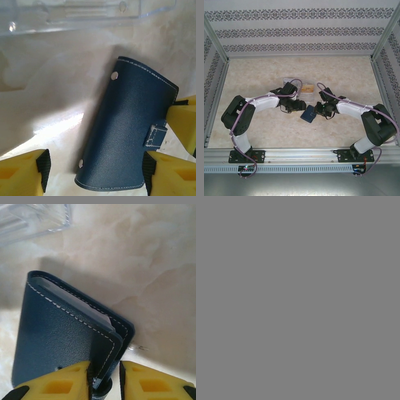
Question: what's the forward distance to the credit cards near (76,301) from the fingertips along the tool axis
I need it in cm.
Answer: About 1.8cm

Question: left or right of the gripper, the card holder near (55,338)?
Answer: Left

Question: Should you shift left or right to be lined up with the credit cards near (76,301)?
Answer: Left

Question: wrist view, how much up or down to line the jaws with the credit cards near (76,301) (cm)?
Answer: Up 3.4cm

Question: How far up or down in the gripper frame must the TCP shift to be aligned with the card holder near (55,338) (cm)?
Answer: Up 1.3cm

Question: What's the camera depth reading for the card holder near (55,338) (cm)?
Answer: About 9.8cm

